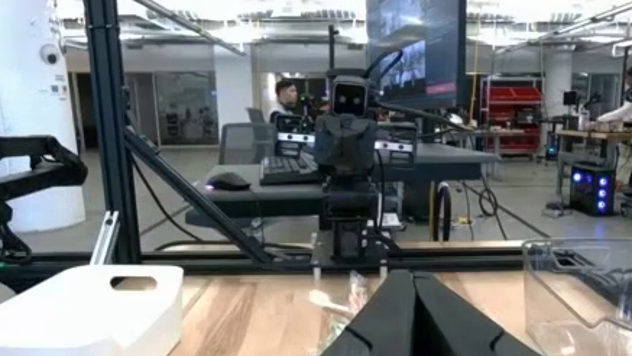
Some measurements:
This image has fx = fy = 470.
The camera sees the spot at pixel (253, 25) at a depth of 5.40m.
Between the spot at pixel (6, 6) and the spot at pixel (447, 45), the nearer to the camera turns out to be the spot at pixel (447, 45).
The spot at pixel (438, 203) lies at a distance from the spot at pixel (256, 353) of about 1.10m.
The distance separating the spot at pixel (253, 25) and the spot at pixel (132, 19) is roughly 1.26m.
